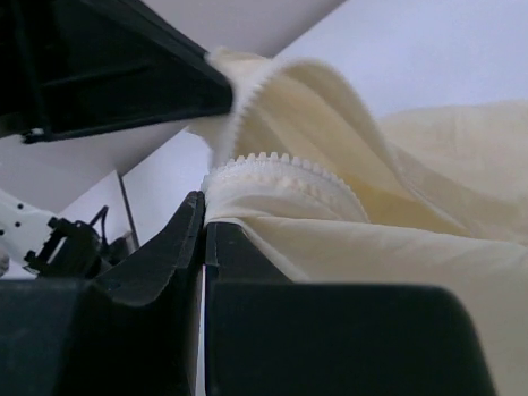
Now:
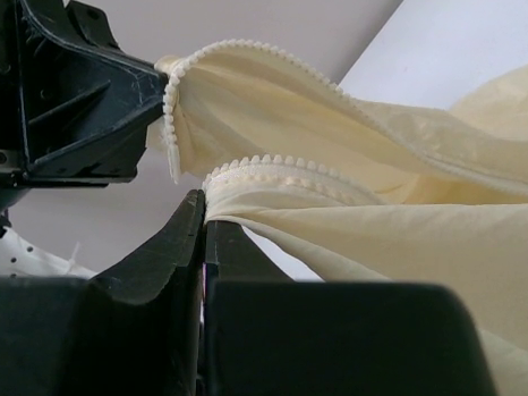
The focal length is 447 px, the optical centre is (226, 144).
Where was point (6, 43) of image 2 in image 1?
moved
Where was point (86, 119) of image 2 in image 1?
moved
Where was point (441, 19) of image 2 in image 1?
[381, 30]
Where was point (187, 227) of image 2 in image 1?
on the gripper
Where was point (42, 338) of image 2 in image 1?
on the gripper
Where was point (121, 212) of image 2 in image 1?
hidden
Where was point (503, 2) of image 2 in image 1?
[436, 37]
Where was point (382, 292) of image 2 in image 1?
on the gripper
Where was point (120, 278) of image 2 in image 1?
on the gripper
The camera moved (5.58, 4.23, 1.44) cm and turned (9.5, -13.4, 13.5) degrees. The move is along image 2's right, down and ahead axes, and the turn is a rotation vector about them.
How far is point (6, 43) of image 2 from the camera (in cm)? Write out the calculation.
Match in image 1: it moved, so can't triangulate
Depth: about 22.3 cm
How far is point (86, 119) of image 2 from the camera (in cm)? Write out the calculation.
Match in image 1: it moved, so can't triangulate
Depth: about 20.1 cm
